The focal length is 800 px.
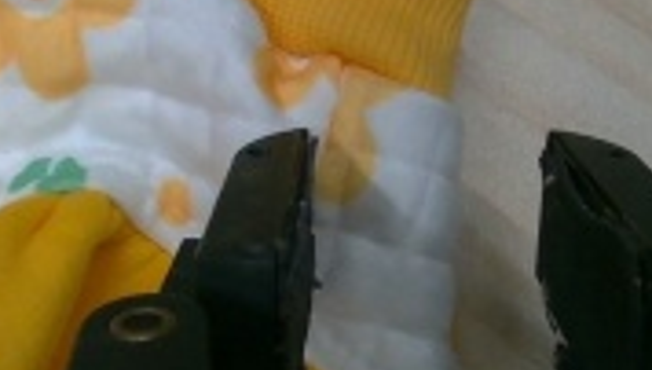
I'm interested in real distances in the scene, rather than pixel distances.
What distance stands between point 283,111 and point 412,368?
3.6 cm

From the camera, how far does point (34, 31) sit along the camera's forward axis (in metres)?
0.11

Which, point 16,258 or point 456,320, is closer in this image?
point 16,258

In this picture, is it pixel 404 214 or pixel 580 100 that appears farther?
pixel 580 100

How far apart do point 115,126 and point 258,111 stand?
18 millimetres

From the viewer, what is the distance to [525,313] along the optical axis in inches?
4.74

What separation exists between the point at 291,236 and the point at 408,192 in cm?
2.7

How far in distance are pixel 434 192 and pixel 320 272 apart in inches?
0.79

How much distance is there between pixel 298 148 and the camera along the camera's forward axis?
88mm

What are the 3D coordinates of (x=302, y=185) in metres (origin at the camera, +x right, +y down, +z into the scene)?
(-0.002, 0.000, 0.082)

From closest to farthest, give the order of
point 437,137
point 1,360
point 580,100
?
point 1,360, point 437,137, point 580,100

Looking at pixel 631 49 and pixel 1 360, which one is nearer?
pixel 1 360

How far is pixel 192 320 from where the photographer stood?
6.8cm

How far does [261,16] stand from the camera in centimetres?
11.1

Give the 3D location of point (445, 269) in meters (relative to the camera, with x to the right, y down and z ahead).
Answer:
(0.016, 0.011, 0.103)

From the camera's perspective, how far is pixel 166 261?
0.10m

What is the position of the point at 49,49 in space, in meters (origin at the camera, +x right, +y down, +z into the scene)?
(-0.038, -0.019, 0.112)

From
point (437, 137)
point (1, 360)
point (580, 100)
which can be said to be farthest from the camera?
point (580, 100)

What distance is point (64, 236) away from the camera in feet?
0.30

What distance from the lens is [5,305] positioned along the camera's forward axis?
8.5cm

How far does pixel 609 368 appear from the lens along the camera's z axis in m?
0.08
